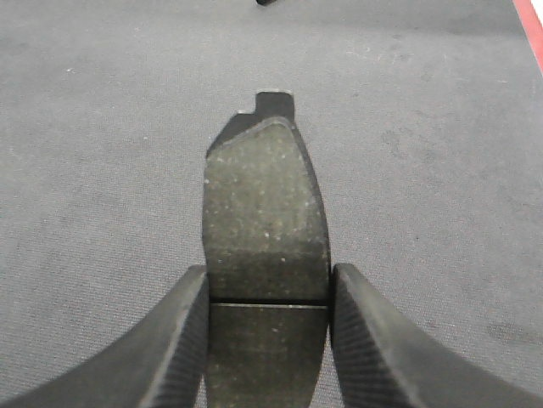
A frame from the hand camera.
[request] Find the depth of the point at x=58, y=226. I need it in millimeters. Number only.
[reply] 397
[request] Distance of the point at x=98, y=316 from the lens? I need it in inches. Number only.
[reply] 13.4
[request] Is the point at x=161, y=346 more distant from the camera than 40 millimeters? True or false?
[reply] True.
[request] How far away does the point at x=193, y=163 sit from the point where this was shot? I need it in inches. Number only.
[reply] 17.6
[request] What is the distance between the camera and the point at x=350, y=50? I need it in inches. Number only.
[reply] 23.0
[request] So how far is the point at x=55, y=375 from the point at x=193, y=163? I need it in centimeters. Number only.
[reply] 22.7
